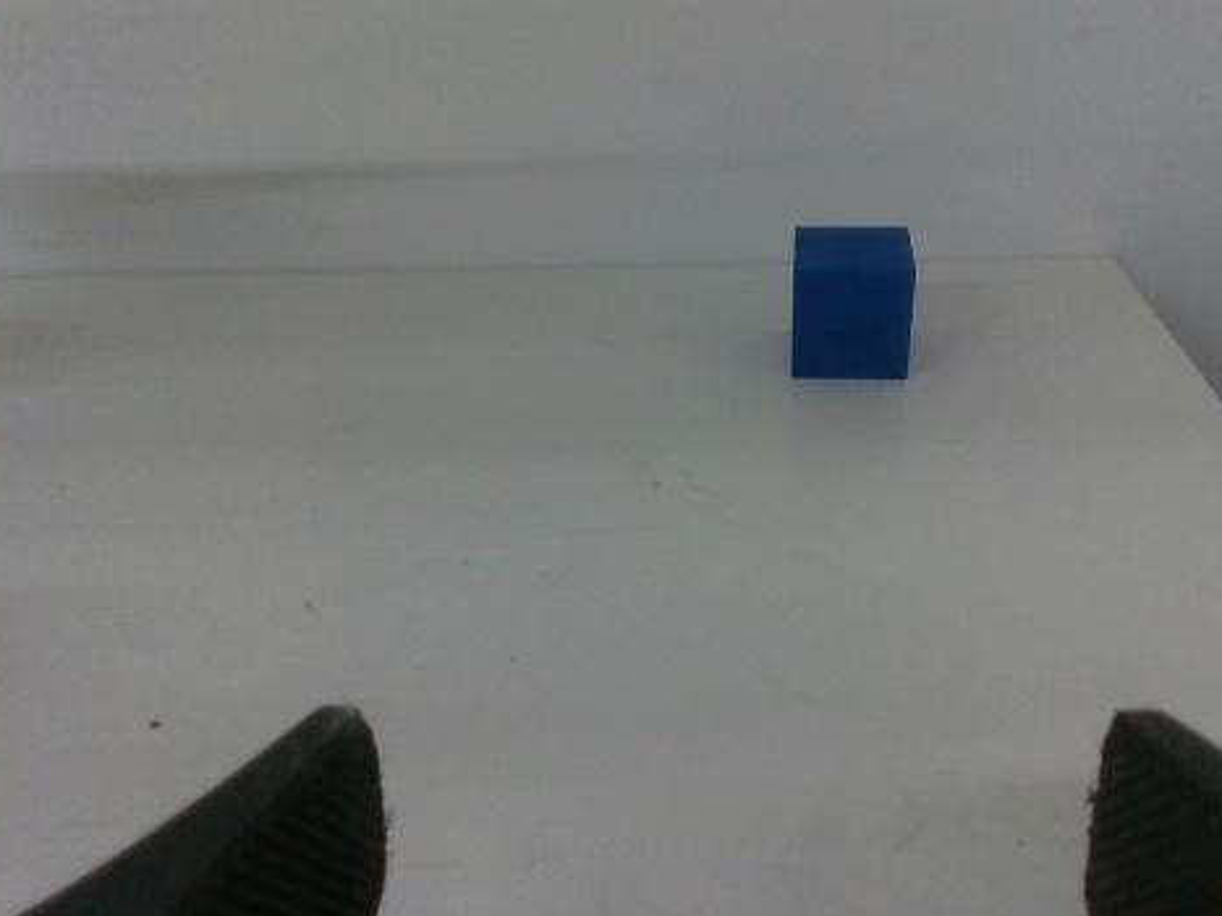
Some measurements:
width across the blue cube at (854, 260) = 5 centimeters
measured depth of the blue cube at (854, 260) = 50 centimeters
